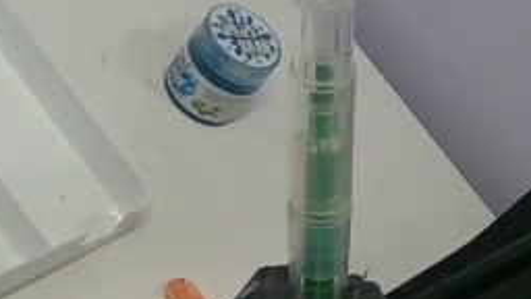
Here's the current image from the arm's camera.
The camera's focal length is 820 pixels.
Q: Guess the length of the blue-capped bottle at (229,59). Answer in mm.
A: 91 mm.
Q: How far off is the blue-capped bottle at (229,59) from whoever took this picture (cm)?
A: The camera is 58.4 cm from the blue-capped bottle at (229,59).
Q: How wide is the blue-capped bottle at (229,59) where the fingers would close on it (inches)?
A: Best guess: 2.5 in.
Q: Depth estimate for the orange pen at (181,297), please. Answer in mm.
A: It's about 520 mm away.
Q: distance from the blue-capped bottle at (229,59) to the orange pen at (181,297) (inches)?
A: I'd say 6.9 in.
